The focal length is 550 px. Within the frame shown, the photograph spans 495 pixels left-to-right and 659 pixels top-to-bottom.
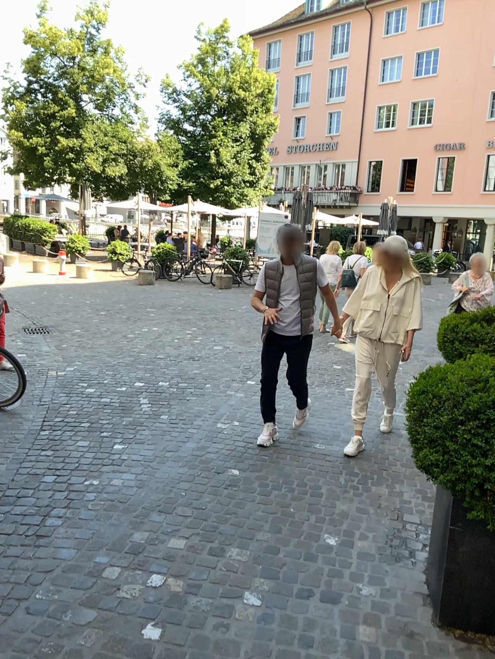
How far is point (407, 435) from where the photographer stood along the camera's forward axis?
249 centimetres

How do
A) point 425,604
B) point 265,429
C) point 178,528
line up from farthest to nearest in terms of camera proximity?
point 265,429 → point 178,528 → point 425,604

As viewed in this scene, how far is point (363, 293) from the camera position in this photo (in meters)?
4.32

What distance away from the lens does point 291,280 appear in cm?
420

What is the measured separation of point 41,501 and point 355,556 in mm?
1846

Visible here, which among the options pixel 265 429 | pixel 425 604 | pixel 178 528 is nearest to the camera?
pixel 425 604

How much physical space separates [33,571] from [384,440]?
291cm

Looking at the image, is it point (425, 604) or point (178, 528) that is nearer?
point (425, 604)

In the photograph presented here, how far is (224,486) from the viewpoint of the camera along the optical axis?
3.61 meters

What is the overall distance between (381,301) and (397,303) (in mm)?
118

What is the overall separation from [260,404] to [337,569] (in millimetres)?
1840

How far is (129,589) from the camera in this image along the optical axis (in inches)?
97.9

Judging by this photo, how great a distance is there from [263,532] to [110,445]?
5.34 ft

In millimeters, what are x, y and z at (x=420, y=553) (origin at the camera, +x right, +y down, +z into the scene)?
(907, 1195, 2904)

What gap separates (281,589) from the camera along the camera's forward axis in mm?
2545

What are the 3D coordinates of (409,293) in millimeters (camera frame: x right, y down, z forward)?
(1241, -263, 4227)

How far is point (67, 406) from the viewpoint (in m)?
4.98

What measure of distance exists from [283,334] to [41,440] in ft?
6.67

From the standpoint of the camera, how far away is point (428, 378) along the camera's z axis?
2.46 m

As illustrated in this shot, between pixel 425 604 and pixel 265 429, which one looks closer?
pixel 425 604

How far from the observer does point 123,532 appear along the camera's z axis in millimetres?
2963

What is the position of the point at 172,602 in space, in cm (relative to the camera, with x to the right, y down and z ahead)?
(-33, 121, 241)
